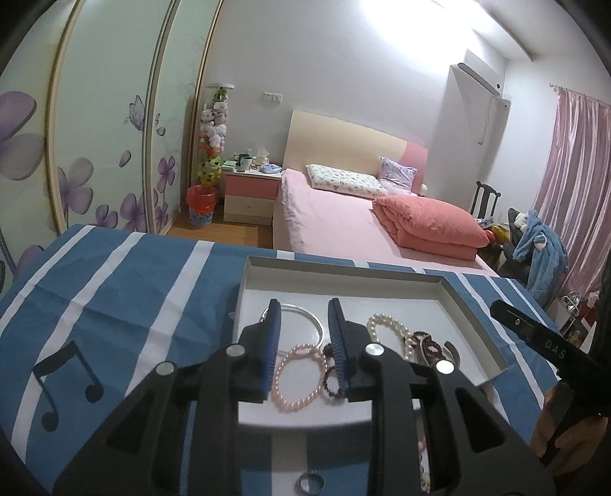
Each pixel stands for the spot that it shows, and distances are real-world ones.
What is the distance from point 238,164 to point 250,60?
101.2cm

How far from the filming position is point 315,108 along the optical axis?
1.88 meters

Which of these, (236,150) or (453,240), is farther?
(236,150)

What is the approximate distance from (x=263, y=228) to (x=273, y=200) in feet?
0.85

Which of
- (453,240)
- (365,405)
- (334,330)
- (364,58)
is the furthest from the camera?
(364,58)

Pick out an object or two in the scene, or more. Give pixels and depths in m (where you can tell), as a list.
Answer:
- ring [310, 484]
- white pearl bracelet [393, 327]
- nightstand [249, 190]: 1.855 m
- pink pearl bracelet [297, 377]
- pink bed [343, 220]: 1.365 m
- shallow white tray [342, 271]: 0.321 m

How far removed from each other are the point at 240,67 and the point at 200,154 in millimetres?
891

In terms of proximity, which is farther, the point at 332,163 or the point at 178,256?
the point at 332,163

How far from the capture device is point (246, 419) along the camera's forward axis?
0.492ft

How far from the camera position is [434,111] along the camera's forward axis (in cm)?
195.0

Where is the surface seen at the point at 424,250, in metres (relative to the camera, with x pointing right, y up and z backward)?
(0.691, -0.011, -1.236)

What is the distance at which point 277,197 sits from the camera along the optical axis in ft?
6.22

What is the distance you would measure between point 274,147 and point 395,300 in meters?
2.02

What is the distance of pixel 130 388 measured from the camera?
0.13 metres

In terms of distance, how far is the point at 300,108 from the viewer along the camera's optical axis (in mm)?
1858

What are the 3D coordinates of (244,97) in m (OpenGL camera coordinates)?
(-0.534, 1.358, -1.731)

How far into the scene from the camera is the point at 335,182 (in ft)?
5.76

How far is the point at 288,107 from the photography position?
6.044 feet
